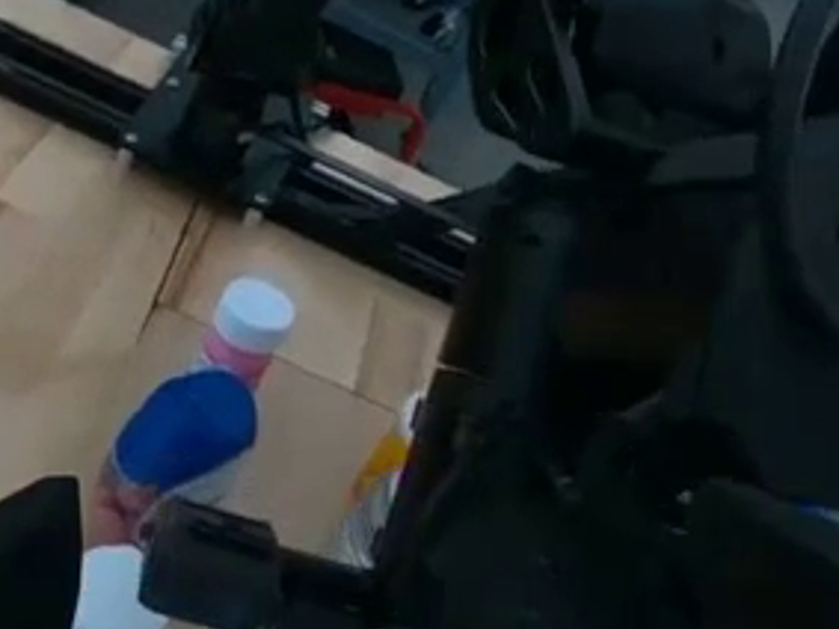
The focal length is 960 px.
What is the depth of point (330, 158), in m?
0.804
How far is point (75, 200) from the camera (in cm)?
69.2
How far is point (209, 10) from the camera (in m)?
0.665
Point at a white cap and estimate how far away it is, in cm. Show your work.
Location: (253, 318)
Endpoints: (220, 298), (286, 331)
Size in the image = sqrt((286 - 220)^2 + (331 - 298)^2) = 74 px
True size: about 3.7 cm
Depth = focal length * true size / size in the image = 960 * 3.7 / 74 = 48.0 cm
